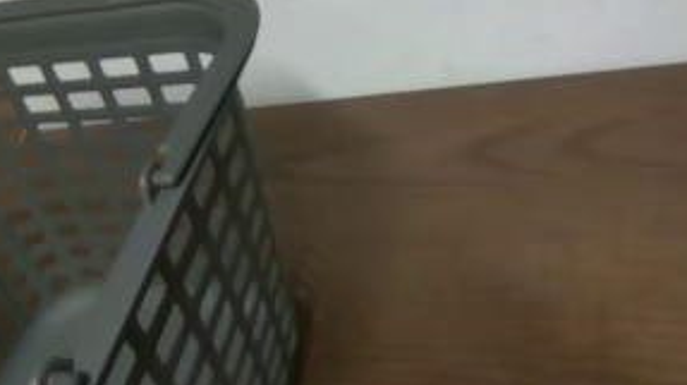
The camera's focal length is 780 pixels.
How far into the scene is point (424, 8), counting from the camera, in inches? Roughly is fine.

28

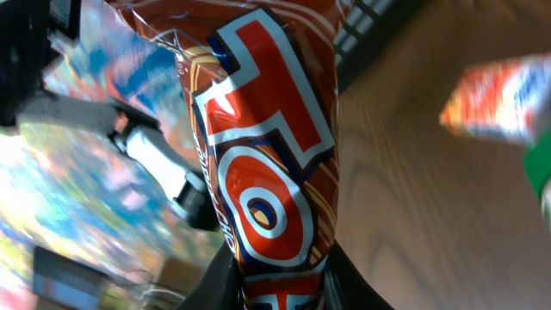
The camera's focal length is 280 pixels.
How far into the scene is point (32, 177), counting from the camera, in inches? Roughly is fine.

49

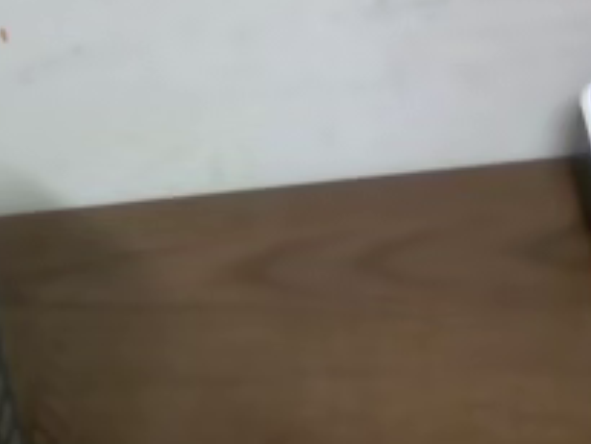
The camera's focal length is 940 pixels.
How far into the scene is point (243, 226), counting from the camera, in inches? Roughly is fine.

29

